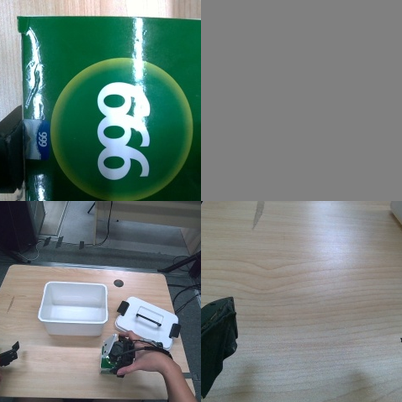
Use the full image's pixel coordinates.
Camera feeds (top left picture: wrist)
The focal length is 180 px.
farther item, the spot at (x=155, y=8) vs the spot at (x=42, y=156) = spot at (x=155, y=8)
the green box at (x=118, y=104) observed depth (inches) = 3
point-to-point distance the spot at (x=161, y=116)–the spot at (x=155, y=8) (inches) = 4
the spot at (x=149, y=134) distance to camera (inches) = 3
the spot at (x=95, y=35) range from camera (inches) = 3
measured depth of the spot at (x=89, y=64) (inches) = 3
